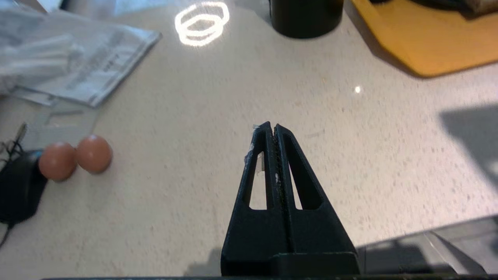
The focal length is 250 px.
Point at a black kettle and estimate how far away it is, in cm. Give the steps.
Location: (305, 18)
Edges: (271, 19), (340, 19)
Span in the image = 340 - 271 = 69 px
Physical span ~ 12.3 cm
Distance from the camera = focal length * physical span / span in the image = 250 * 12.3 / 69 = 44.6 cm
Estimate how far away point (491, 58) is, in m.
0.363
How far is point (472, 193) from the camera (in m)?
0.280
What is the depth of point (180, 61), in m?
0.477
